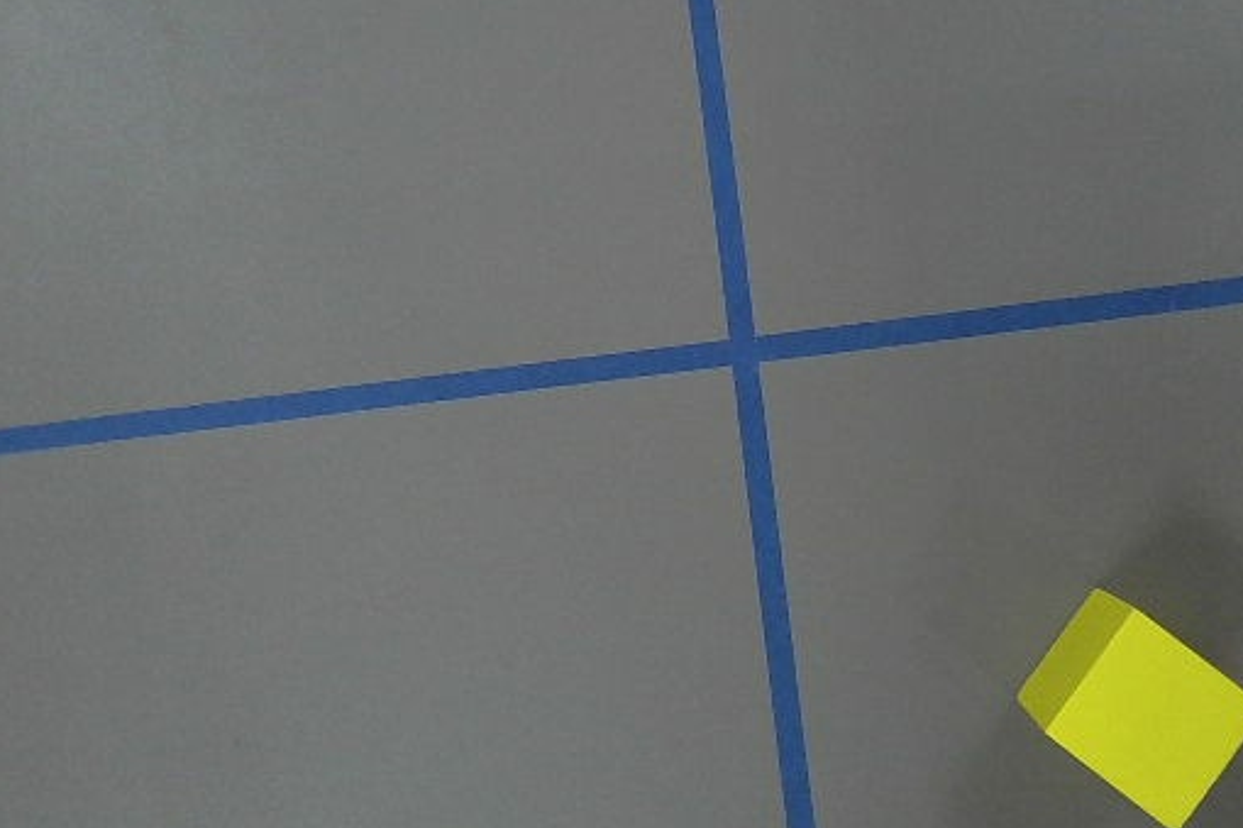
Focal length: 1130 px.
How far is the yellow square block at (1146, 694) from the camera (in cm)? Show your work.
Real size ≈ 4.9 cm
Endpoints: (1091, 767), (1185, 645)
Apparent size = sqrt((1185 - 1091)^2 + (767 - 645)^2) = 154 px
Depth = focal length * real size / apparent size = 1130 * 4.9 / 154 = 36.0 cm
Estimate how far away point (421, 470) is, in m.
0.434
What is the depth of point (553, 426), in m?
0.433
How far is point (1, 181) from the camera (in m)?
0.458
